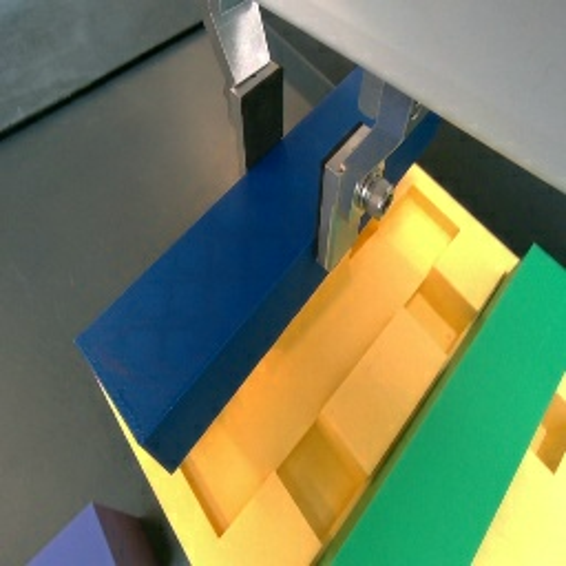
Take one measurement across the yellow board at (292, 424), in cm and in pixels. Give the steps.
Actual size ≈ 22.9 cm
Edge pixels: (173, 528), (501, 244)
Apparent size = sqrt((501 - 173)^2 + (528 - 244)^2) = 434 px
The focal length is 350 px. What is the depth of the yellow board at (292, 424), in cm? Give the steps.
Depth = focal length * actual size / apparent size = 350 * 22.9 / 434 = 18.5 cm
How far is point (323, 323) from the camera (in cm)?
20.6
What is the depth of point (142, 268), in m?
0.266
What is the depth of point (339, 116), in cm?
16.7
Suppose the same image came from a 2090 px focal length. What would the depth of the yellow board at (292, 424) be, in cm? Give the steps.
Depth = focal length * actual size / apparent size = 2090 * 22.9 / 434 = 110.3 cm
